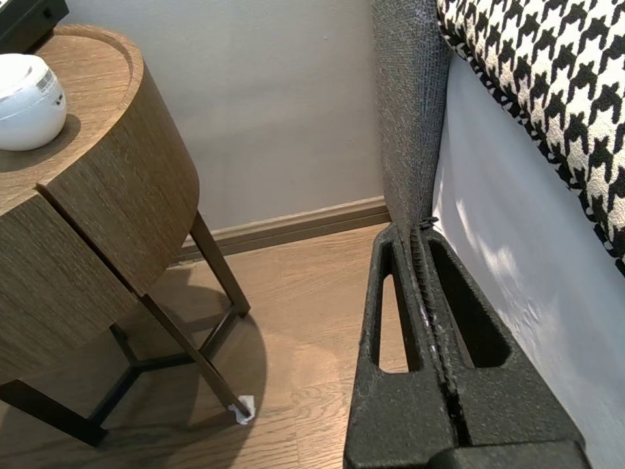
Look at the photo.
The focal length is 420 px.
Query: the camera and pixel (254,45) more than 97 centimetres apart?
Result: nope
